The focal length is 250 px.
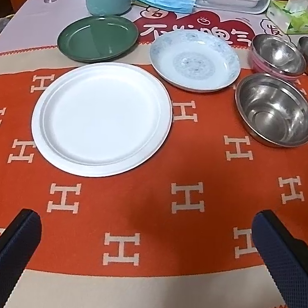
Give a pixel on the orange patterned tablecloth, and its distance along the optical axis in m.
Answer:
(187, 191), 0.355 m

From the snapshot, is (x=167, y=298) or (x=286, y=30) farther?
(x=286, y=30)

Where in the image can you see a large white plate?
(101,119)

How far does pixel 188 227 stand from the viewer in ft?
1.09

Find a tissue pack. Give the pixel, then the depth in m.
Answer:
[293, 17], 0.532 m

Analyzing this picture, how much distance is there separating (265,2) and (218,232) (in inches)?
24.94

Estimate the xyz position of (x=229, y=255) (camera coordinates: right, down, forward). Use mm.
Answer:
(102, 138, 313)

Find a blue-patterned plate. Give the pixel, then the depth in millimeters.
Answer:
[195,66], 472 millimeters

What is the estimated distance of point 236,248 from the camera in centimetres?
31.7

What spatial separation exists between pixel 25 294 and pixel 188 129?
1.144 ft

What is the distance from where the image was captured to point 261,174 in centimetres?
37.3

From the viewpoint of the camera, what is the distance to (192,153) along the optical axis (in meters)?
0.39

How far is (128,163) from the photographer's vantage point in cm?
35.3

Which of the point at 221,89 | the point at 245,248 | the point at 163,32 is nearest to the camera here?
the point at 245,248

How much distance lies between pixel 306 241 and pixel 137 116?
0.34 meters

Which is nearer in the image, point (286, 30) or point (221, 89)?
point (221, 89)

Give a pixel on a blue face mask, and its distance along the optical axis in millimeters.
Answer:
(162, 0), 564 millimeters

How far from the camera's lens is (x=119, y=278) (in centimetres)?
29.3

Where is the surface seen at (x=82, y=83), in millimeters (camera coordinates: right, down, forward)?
(-130, -127, 436)

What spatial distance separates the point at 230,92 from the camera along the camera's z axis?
0.45 m

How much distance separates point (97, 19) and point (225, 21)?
0.33 metres

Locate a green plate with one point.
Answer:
(97, 38)

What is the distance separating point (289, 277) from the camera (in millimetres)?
78
